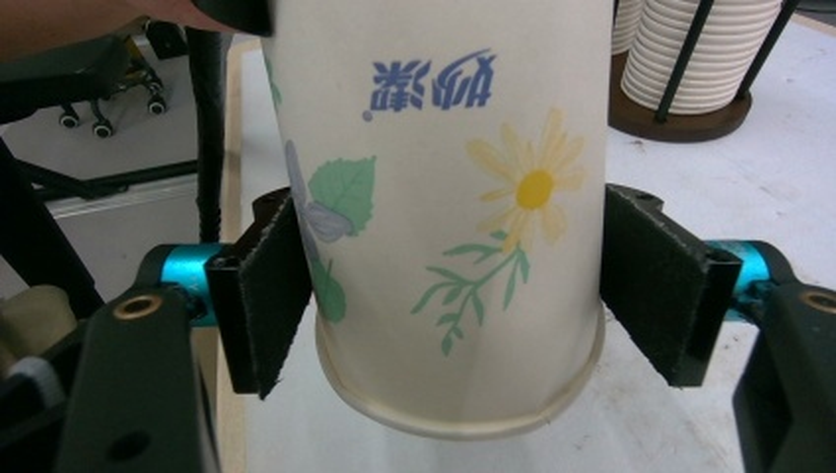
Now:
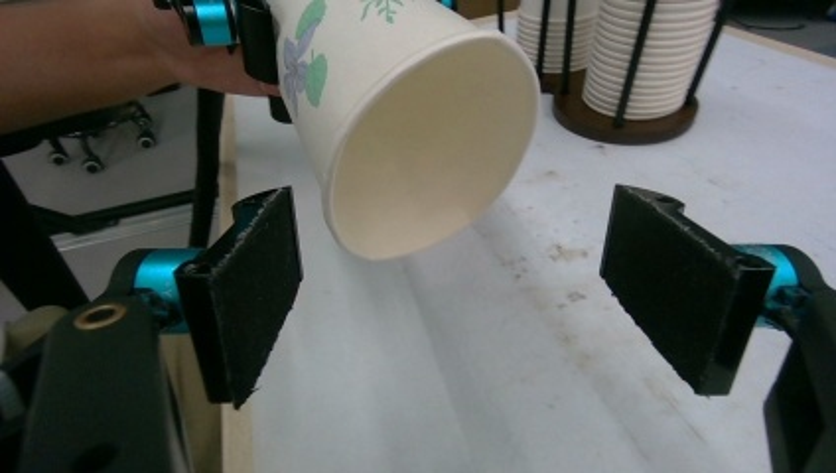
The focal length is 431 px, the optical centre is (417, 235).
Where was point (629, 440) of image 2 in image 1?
out of view
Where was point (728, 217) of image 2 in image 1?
[783, 233]
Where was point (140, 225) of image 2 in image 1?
[150, 193]
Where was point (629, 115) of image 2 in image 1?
[674, 109]
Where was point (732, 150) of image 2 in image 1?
[788, 154]
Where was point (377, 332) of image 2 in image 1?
hidden
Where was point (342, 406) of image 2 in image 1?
[346, 432]
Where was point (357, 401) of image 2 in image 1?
[364, 426]
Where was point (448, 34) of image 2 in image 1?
moved
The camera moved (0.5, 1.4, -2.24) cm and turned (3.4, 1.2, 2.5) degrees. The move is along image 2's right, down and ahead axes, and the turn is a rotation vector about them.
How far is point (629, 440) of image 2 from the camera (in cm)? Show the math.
Match in image 1: out of view, so can't triangulate
Depth ≈ 16.3 cm
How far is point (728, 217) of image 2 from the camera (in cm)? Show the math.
Match in image 1: (783, 233)
Lens distortion: small
Corrected for the turn = (783, 233) rotated by (-3.4, -1.2, -2.5) degrees = (768, 243)
Shift in x = 768 - 728 = 40 px
Pixels from centre = 768 - 417 = 351 px
Depth = (focal length * move right - pixels from centre * move ahead) / shift = (431 * 0.5 - 351 * (-2.24)) / 40 = (215.5 - (-786.24)) / 40 = 1001.74 / 40 = 25.0 cm
